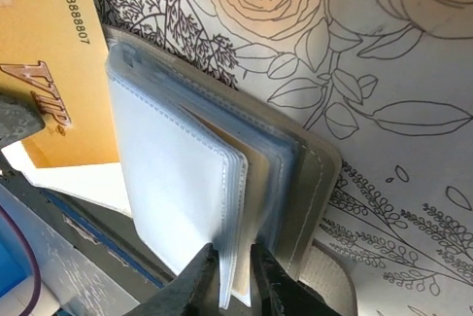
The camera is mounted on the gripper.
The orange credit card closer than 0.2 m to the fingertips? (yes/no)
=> Yes
